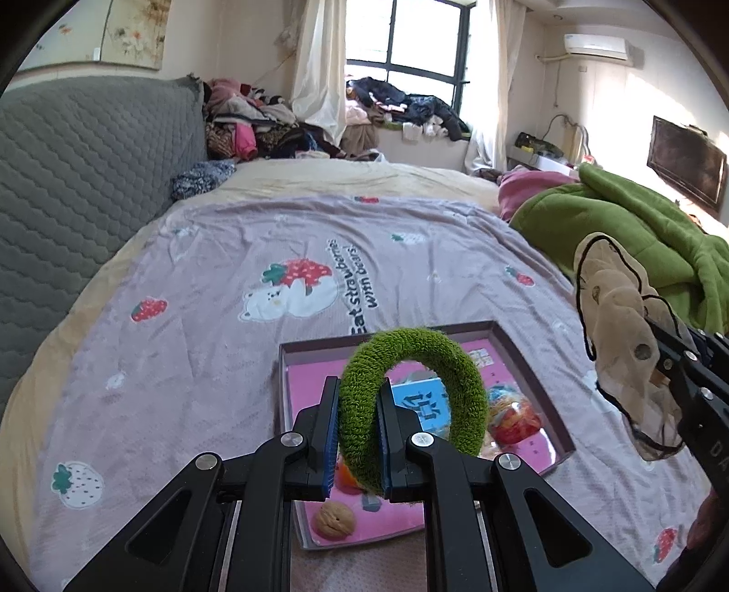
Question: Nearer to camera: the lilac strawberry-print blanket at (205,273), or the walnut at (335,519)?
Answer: the walnut

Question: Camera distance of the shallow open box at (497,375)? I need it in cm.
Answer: approx. 33.7 centimeters

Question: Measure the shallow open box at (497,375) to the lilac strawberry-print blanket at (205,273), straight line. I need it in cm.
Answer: approx. 49.5 centimeters

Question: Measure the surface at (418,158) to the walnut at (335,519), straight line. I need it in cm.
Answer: approx. 287.9 centimeters

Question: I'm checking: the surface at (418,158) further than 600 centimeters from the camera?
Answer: no

